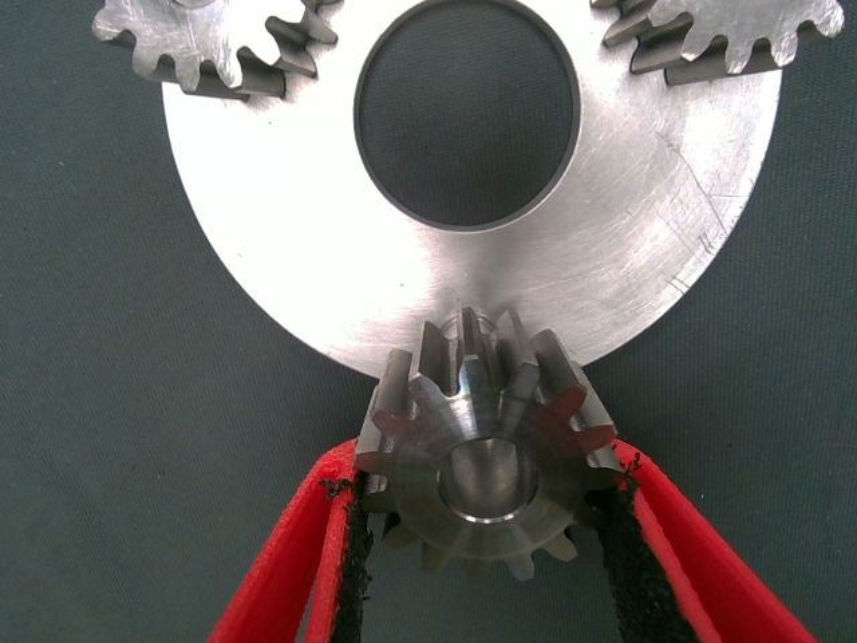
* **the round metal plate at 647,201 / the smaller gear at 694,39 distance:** 4.1 cm
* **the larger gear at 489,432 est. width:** 3.6 cm
